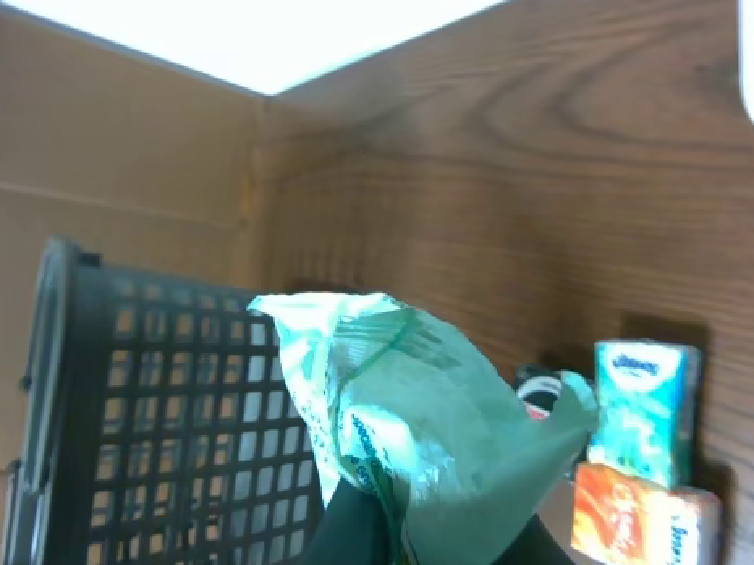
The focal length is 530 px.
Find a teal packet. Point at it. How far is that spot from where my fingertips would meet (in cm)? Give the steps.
Where the fingertips would meet: at (409, 482), depth: about 9.5 cm
Teal packet: at (648, 371), depth: about 28.6 cm
Ahead = object depth - fingertip depth = 28.6 - 9.5 = 19.1 cm
Right of the fingertips: about 13.0 cm
Down from the fingertips: about 1.0 cm
Distance = sqrt(ahead^2 + right^2 + down^2) = sqrt(19.1^2 + 13.0^2 + 1.0^2) = 23.1 cm
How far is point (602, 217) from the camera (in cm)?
35.2
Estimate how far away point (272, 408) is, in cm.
49.3
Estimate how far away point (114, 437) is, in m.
0.40
